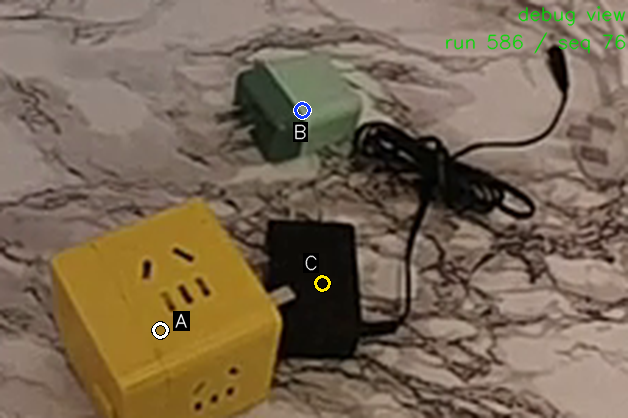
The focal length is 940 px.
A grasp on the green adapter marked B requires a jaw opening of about 49 millimeters.
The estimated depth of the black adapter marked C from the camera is 356 millimeters.
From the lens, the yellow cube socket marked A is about 293 millimeters away.
